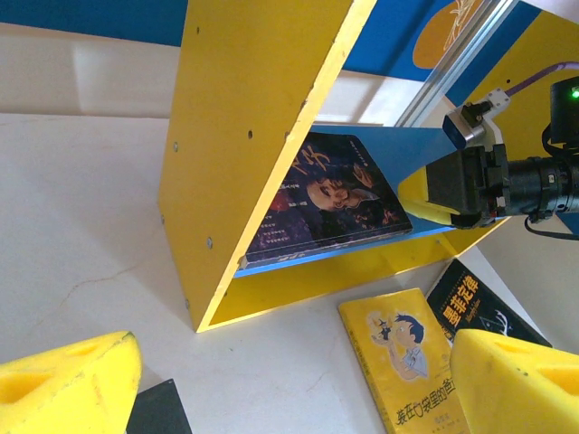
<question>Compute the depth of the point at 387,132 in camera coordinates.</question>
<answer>53.4 centimetres</answer>
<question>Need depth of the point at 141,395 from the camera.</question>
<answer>33.7 centimetres</answer>
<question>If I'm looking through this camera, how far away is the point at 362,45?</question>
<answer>66.5 centimetres</answer>
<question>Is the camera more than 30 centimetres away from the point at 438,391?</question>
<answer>yep</answer>
